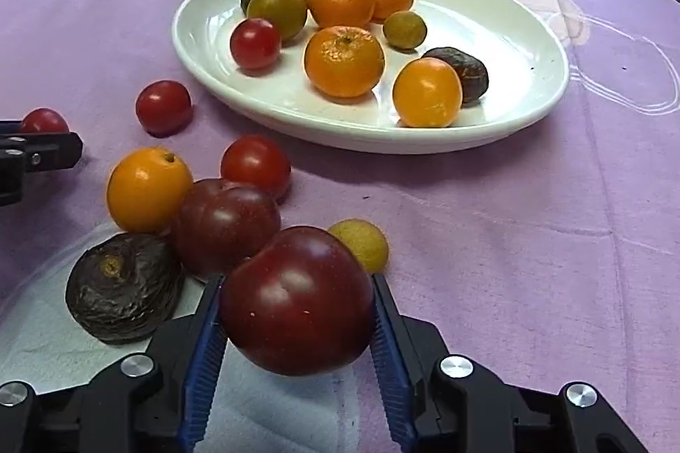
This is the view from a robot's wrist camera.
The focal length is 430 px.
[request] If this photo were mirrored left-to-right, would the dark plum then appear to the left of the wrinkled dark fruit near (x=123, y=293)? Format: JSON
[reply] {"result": "yes"}
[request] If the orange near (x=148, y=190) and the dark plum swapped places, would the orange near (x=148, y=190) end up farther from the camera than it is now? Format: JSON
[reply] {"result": "no"}
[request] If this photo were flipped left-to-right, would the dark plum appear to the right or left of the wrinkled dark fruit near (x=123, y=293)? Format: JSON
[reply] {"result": "left"}
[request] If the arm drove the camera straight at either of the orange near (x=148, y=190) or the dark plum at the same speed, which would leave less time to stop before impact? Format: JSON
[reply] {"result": "the dark plum"}
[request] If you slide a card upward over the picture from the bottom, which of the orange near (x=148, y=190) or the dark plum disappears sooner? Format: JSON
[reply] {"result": "the dark plum"}
